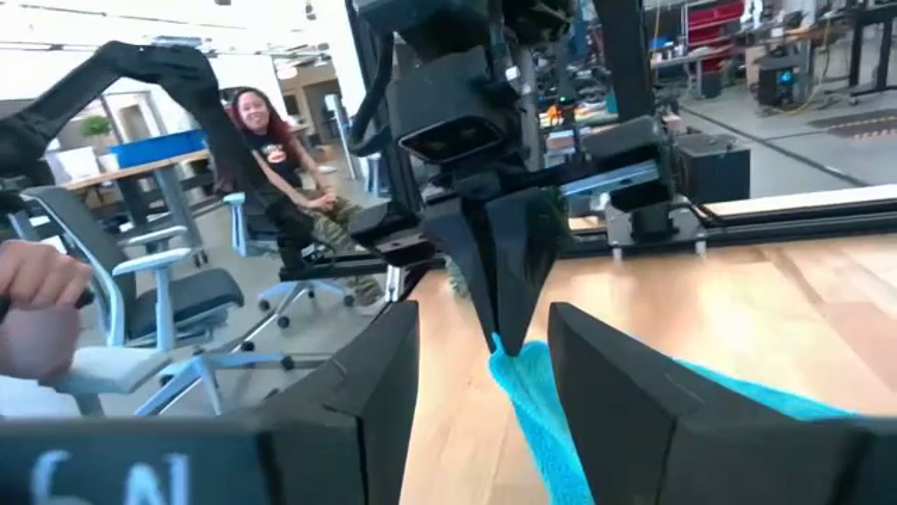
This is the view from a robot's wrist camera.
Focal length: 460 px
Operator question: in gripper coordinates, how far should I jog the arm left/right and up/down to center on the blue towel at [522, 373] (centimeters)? 2.4 cm to the right; 8.0 cm down
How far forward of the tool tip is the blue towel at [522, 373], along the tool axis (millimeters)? around 94 mm
